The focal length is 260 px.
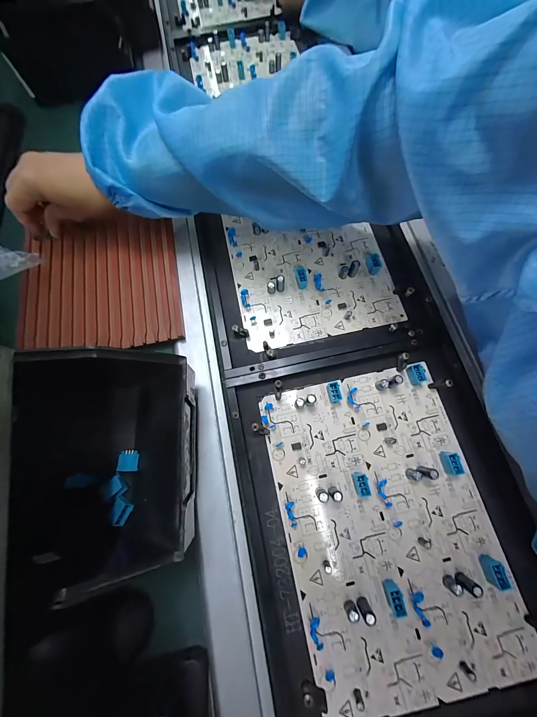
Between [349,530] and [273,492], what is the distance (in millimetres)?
77

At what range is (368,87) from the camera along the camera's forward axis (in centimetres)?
16.6

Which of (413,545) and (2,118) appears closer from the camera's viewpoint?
(413,545)

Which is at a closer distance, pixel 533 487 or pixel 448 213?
pixel 448 213

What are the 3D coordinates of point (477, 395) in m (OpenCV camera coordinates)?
(0.223, 0.039, 0.280)

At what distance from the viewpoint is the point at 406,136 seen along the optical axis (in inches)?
6.64

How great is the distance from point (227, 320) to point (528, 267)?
10.26 inches

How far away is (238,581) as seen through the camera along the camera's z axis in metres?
0.233

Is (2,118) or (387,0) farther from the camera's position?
(387,0)

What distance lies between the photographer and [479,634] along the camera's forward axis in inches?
8.58

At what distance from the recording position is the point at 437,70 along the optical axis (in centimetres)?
14.8

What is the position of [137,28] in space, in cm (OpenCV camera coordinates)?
(-20.8, -52.3, 41.6)

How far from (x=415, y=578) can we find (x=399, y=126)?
35.4 cm

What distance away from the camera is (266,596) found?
23.3 centimetres

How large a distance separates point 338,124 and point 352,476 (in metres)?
0.296

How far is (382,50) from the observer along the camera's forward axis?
0.158 m

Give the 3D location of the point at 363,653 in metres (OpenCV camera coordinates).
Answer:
(0.080, 0.246, 0.219)

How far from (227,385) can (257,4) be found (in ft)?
2.343

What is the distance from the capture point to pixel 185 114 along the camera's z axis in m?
0.226

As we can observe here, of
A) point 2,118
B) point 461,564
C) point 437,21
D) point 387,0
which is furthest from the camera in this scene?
point 387,0

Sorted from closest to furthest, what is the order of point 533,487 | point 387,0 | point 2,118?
point 533,487 < point 2,118 < point 387,0

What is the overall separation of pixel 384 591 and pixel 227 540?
0.475 feet

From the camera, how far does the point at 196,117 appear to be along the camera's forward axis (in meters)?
0.223
